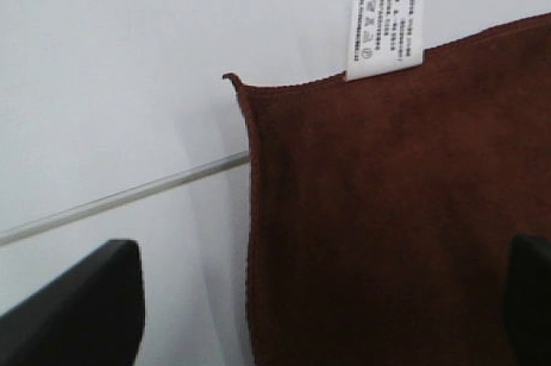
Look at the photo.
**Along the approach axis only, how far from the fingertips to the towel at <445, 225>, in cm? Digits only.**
6.3

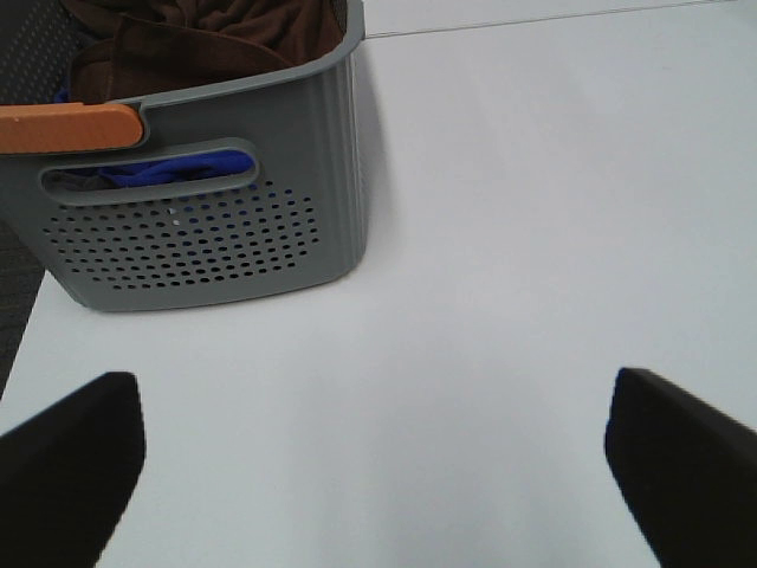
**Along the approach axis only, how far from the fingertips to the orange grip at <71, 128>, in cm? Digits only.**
20.2

